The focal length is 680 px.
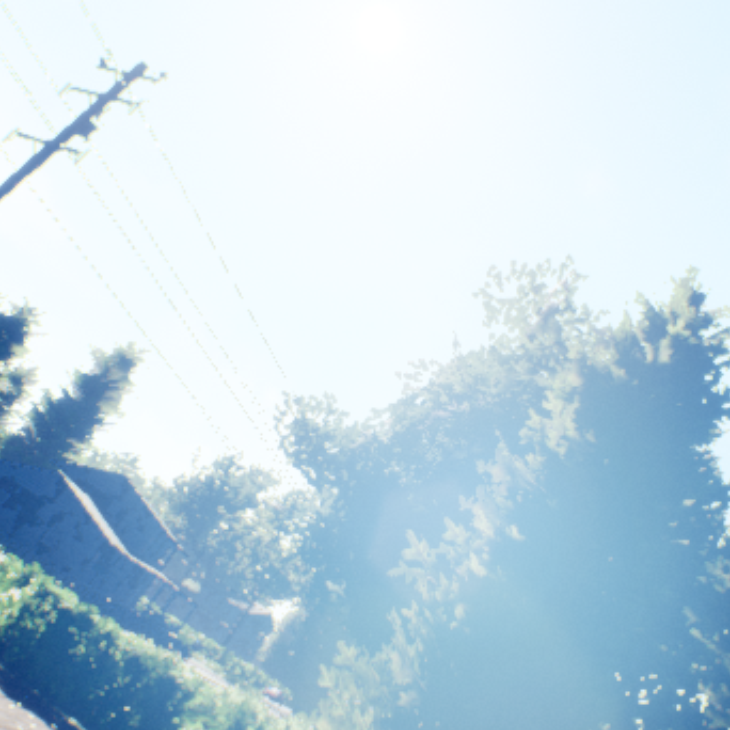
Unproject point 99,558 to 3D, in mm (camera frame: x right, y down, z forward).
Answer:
(-20226, 15306, 53432)

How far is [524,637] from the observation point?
8798 millimetres

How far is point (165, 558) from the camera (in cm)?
6884

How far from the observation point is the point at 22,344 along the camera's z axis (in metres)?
56.3

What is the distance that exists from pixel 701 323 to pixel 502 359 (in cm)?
1506

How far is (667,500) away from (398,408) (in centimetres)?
1850

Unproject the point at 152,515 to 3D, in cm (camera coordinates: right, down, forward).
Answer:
(-1871, 1395, 6205)

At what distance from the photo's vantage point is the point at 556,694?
27.3ft

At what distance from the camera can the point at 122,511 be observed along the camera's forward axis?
62.1 meters

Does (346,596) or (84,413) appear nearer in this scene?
(346,596)

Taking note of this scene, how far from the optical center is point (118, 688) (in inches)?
513

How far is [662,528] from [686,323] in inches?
152

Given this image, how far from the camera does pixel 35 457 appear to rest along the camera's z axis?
255ft

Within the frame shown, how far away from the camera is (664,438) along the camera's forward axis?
414 inches

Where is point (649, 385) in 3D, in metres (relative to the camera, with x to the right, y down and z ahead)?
(4.75, 0.39, 10.94)

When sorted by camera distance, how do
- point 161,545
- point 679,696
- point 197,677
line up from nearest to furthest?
point 679,696 < point 197,677 < point 161,545

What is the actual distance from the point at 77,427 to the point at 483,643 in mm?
78457

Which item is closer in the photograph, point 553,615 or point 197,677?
point 553,615

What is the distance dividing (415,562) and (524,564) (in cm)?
1608

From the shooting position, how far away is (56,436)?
260 feet

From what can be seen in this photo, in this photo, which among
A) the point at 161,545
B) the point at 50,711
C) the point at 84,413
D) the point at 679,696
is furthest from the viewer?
the point at 84,413

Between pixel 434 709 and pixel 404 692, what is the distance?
0.58m

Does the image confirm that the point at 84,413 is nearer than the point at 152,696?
No
